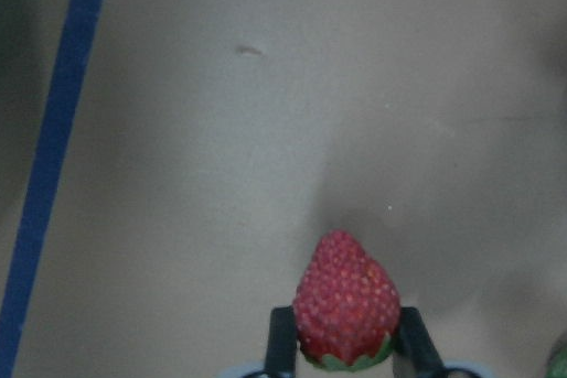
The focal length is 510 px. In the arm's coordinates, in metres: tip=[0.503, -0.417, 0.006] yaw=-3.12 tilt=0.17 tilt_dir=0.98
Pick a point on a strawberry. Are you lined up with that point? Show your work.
Strawberry: pixel (346, 300)
Where the gripper would land: (346, 320)
Error right in the picture ≈ 0.002 m
Error up in the picture ≈ 0.024 m
Picture right, in the arm's axes = (cos(yaw), sin(yaw)) = (cos(-3.12), sin(-3.12)) = (-1.000, -0.022)
Picture up, in the arm's axes = (-sin(yaw), cos(yaw)) = (0.022, -1.000)
Move = error right × picture right + error up × picture up = 0.002 × (-1.000, -0.022) + 0.024 × (0.022, -1.000) = (-0.001, -0.024) m
Target = tip + move = (0.503, -0.417) + (-0.001, -0.024) = (0.502, -0.441) m
Length of the move = √((-0.001)² + (-0.024)²) = 0.024 m
Lined up (within 0.02 m)? 0.024 ≥ 0.02, so no
